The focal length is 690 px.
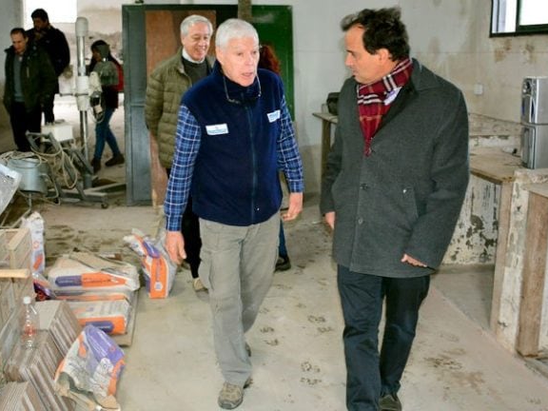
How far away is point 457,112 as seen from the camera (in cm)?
219

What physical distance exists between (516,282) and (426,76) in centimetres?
133

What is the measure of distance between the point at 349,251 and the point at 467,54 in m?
3.09

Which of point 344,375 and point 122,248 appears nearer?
point 344,375

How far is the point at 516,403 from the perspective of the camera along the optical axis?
2.76 meters

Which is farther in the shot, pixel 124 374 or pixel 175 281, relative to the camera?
pixel 175 281

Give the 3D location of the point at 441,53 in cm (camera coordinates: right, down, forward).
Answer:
(128, -116, 535)

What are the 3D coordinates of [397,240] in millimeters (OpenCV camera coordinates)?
(407, 115, 2306)

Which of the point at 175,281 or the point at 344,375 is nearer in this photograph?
the point at 344,375

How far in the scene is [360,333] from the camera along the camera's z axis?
2441 mm

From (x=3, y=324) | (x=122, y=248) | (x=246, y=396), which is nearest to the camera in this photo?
(x=3, y=324)

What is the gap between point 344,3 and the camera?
5.99m

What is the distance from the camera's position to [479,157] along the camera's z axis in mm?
3580

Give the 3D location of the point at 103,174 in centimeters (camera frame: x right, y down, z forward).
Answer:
(-185, -34, 739)

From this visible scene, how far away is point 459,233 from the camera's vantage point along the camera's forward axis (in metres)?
4.34

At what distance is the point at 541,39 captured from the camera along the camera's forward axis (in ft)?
13.5

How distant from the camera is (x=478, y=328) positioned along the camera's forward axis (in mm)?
3458

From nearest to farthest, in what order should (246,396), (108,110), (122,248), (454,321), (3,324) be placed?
(3,324) < (246,396) < (454,321) < (122,248) < (108,110)

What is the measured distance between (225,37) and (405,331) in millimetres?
1221

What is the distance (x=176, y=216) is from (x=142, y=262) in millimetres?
1376

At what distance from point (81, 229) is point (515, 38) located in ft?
10.9

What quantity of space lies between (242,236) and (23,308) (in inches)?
34.8

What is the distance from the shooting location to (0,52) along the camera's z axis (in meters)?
8.63
